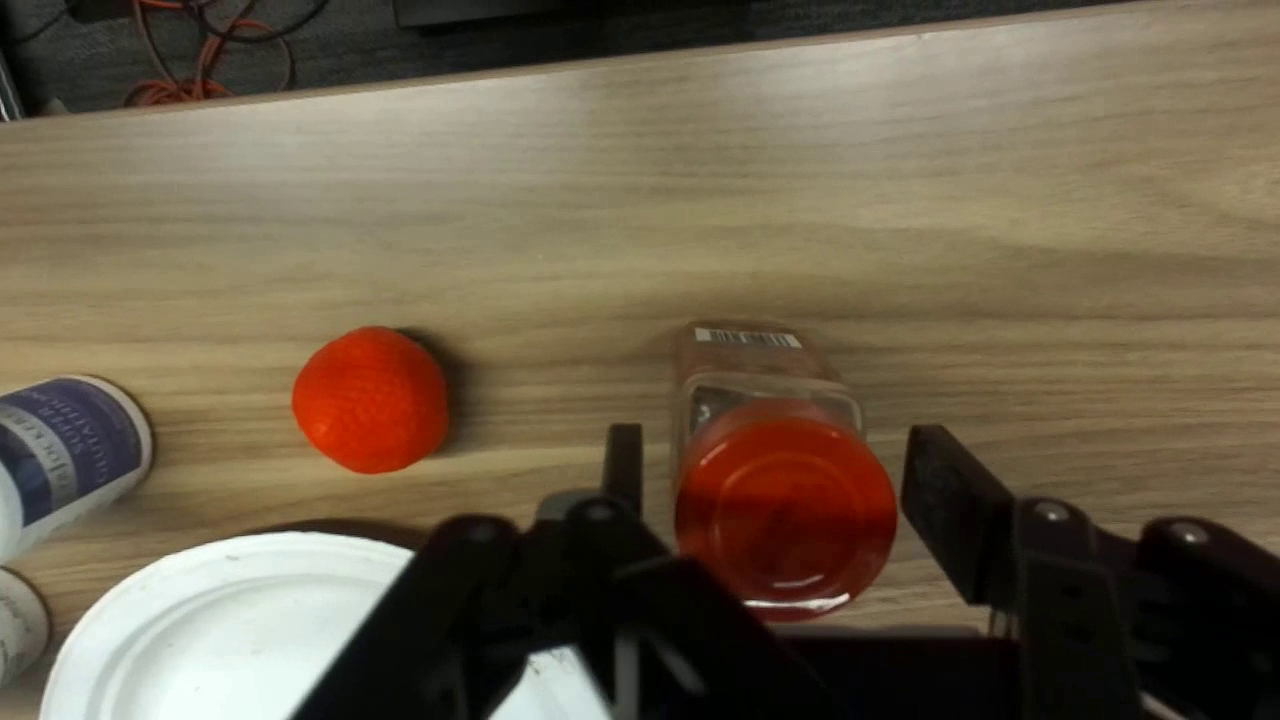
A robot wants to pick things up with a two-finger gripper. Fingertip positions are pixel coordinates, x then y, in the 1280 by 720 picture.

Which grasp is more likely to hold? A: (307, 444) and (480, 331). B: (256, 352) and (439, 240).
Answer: A

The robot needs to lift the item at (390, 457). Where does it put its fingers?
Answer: [[372, 478], [394, 299]]

